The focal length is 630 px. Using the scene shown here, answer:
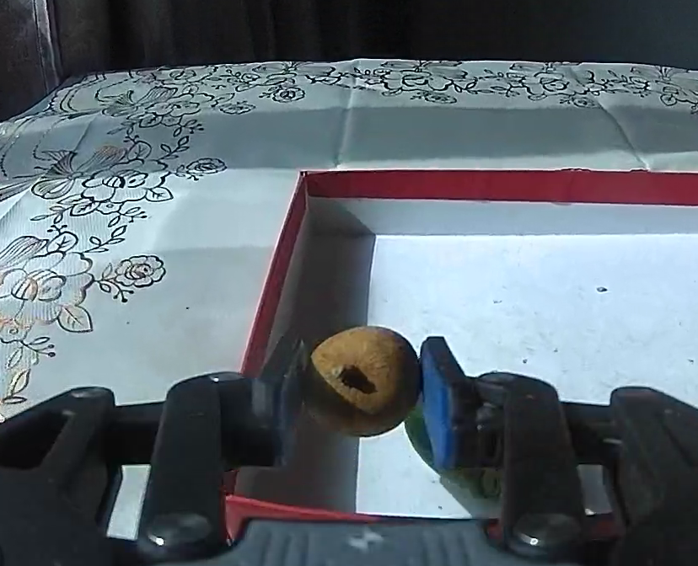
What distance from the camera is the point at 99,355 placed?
0.818 feet

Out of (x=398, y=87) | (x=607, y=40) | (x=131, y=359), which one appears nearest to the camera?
(x=131, y=359)

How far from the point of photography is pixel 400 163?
1.257ft

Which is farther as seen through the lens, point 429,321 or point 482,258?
point 482,258

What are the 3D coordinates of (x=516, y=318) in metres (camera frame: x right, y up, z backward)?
(0.071, -0.016, -0.261)

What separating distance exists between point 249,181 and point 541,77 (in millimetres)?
296

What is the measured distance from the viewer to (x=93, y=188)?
0.369 meters

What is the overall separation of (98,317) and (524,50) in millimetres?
1155

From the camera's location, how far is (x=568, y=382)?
0.230 meters

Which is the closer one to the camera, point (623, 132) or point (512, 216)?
point (512, 216)

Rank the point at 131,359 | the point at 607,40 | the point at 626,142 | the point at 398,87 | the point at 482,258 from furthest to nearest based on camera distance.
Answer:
the point at 607,40
the point at 398,87
the point at 626,142
the point at 482,258
the point at 131,359

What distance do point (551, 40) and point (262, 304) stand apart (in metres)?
1.161

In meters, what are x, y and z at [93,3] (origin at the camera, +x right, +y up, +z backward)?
(-0.268, 0.281, -0.566)

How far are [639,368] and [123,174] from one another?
318 mm

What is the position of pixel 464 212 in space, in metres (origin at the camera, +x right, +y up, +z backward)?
(0.057, 0.034, -0.306)

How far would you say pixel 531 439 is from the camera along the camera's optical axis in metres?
0.086

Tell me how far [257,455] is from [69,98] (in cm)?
51.9

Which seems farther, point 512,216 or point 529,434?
point 512,216

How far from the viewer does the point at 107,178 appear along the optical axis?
380 mm

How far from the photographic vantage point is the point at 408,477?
0.659ft

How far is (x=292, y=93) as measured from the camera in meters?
0.479

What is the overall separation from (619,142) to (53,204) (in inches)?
14.87

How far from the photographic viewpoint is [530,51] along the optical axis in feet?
3.924
